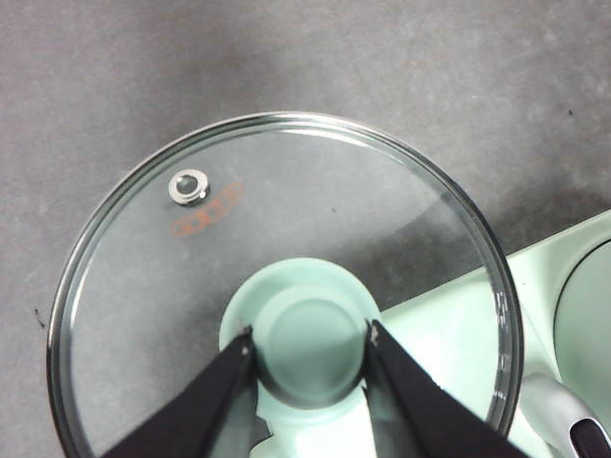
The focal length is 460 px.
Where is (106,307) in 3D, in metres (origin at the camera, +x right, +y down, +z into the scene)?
(-0.148, 0.059, 0.342)

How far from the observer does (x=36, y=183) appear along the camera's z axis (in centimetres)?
35.8

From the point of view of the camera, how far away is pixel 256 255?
1.154ft

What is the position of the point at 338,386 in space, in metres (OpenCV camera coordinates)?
(0.008, 0.037, 0.107)

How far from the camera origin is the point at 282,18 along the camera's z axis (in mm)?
395

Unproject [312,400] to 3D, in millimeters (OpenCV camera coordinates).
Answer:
(2, 40, 107)

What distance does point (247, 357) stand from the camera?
103 millimetres

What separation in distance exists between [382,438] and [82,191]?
327 millimetres

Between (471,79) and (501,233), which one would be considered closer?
(501,233)

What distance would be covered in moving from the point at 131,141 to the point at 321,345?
311mm

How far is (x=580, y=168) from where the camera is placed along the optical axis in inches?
15.09

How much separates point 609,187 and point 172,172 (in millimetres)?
376

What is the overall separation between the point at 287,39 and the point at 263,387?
0.34 meters

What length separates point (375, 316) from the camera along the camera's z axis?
0.398 ft

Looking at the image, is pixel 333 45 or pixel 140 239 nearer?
pixel 140 239

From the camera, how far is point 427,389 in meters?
0.09

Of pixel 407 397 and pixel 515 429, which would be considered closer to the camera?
pixel 407 397

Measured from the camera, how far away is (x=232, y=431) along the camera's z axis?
0.311 feet

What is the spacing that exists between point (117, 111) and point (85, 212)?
85mm

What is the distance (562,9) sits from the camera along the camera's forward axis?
0.41 m

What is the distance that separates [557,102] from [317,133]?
0.32m

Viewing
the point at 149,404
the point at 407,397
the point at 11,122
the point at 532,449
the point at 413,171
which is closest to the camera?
the point at 407,397

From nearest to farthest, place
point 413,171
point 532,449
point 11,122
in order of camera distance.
point 413,171 < point 532,449 < point 11,122
